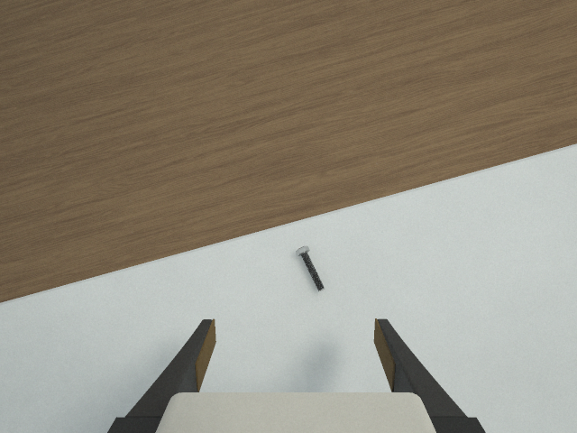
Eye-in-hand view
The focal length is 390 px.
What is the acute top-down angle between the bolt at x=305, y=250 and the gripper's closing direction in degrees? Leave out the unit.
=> 65
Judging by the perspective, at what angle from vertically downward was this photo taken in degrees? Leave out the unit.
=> 18
